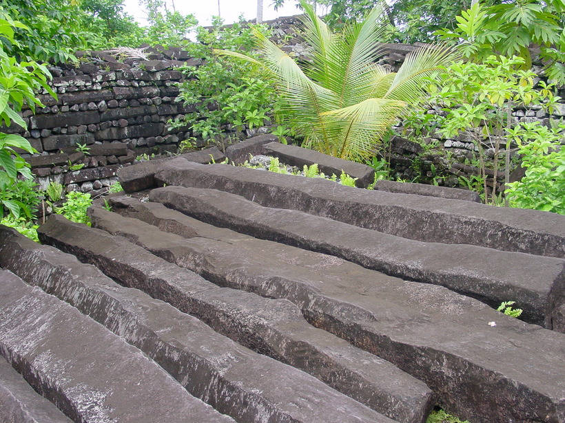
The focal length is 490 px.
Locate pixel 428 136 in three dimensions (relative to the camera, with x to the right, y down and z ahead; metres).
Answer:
(2.32, -1.19, 7.79)

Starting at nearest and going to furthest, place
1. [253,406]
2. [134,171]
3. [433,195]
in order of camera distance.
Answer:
[253,406] < [433,195] < [134,171]

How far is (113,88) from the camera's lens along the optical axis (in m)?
8.48

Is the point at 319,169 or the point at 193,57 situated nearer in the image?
the point at 319,169

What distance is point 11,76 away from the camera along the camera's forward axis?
2.78 meters

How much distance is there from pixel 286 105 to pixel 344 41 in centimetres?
119

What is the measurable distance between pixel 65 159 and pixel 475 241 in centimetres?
685

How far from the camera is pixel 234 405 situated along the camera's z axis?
1.72m

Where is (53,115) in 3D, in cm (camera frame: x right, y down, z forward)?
(-364, -152, 779)

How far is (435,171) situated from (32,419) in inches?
270

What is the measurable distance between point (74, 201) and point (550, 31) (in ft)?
19.0

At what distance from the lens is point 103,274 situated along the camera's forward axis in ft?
9.70

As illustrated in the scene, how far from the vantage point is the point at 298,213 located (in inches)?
138

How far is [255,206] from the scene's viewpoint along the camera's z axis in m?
3.73

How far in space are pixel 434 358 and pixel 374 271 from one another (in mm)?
850

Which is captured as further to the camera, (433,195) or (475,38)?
(475,38)

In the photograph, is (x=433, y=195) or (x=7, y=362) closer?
(x=7, y=362)

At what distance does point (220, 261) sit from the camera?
2.86 meters

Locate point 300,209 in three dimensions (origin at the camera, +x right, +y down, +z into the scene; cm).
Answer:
(14, -2, 379)

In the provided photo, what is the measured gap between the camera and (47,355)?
6.51 feet

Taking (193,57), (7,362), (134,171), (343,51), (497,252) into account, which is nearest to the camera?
(7,362)

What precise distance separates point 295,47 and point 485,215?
28.3 ft

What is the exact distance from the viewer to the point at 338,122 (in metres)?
6.63
